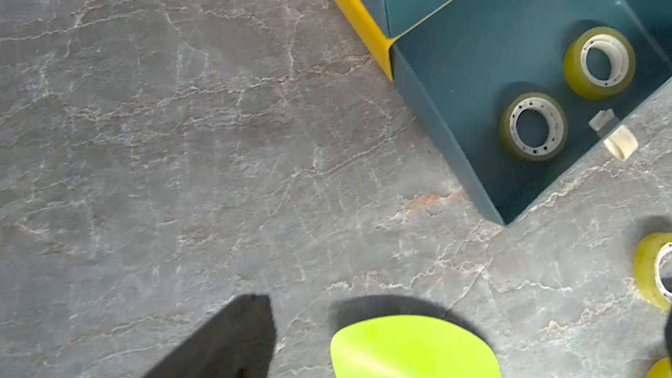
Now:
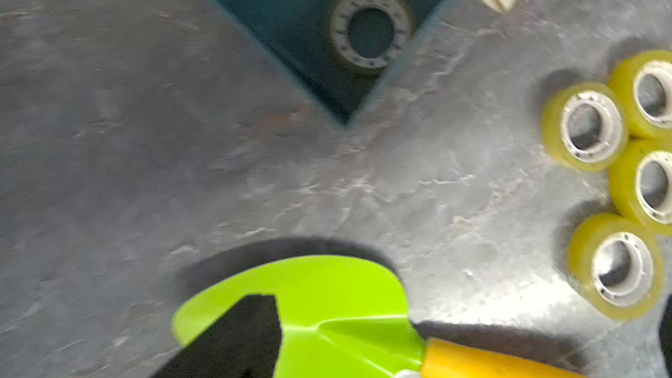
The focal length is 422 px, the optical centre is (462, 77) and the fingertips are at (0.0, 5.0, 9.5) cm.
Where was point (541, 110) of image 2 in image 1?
[636, 247]
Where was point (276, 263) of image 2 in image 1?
[405, 317]
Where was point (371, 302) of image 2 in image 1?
[471, 377]
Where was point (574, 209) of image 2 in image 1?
[654, 346]
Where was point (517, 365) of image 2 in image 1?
out of view
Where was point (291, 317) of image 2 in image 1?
[408, 368]
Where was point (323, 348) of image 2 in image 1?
out of view
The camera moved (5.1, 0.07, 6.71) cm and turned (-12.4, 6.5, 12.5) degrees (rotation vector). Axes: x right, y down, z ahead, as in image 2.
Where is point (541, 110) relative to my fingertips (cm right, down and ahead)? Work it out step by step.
In image 1: (636, 247)
Lens distortion: small
Without the rotation = (636, 247) rotated by (12.4, -6.5, -12.5) degrees = (595, 112)
Shift in x = 595 − 541 = 54 px
Pixels from centre = 595 − 462 = 133 px
Depth = (focal length × move right − pixels from centre × move ahead) / shift = (422 × 5.1 − 133 × 6.71) / 54 = (2152.2 − 892.43) / 54 = 1259.77 / 54 = 23.3 cm
Right of the camera = (x − centre x) × depth / focal length = (541 − 462) × 23.3 / 422 = 4.4 cm
Down from the camera = (y − centre y) × depth / focal length = (110 − 77) × 23.3 / 422 = 1.8 cm
Offset = (right, down, depth) − fingertips = (4.4, 1.8, 23.3) − (0.0, 5.0, 9.5) = (4.4, -3.2, 13.8) cm
Between the fingers? no
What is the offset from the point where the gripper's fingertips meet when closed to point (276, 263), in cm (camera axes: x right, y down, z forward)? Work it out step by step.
In image 1: (405, 317)
Lens distortion: small
Without the rotation = (405, 317) rotated by (12.4, -6.5, -12.5) degrees = (403, 222)
Shift in x = 403 − 276 = 127 px
Pixels from centre = 403 − 462 = -59 px
Depth = (focal length × move right − pixels from centre × move ahead) / shift = (422 × 5.1 − (-59) × 6.71) / 127 = (2152.2 − (-395.89)) / 127 = 2548.09 / 127 = 20.1 cm
Right of the camera ≈ -8.9 cm
Down from the camera ≈ 8.3 cm
Offset = (right, down, depth) − fingertips = (-8.9, 8.3, 20.1) − (0.0, 5.0, 9.5) = (-8.9, 3.3, 10.6) cm
Between the fingers? no
